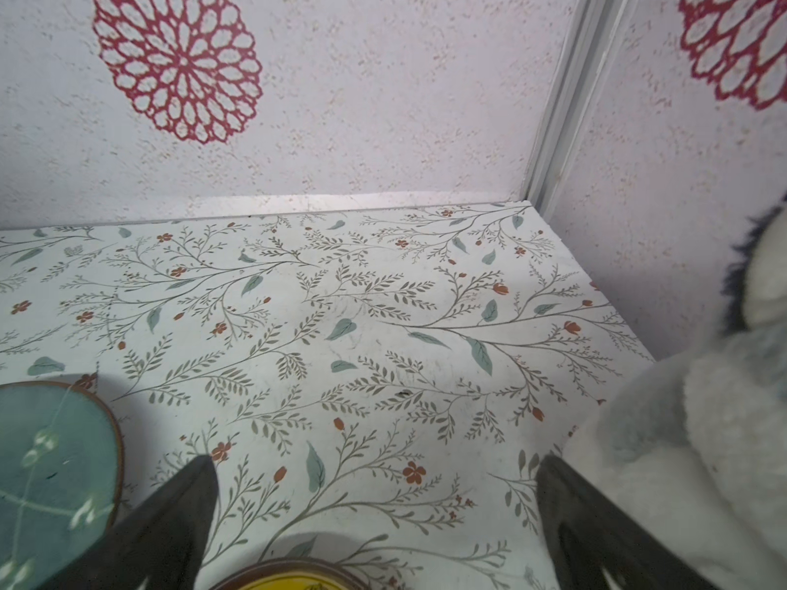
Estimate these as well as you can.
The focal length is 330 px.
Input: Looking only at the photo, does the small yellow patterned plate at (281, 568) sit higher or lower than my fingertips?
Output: Lower.
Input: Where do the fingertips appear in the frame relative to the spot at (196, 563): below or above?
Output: Above.
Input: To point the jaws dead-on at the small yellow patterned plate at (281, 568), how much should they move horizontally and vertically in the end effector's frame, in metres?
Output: Left: 0.056 m / down: 0.130 m.
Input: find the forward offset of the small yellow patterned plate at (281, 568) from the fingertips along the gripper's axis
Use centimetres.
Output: About 3.9 cm.
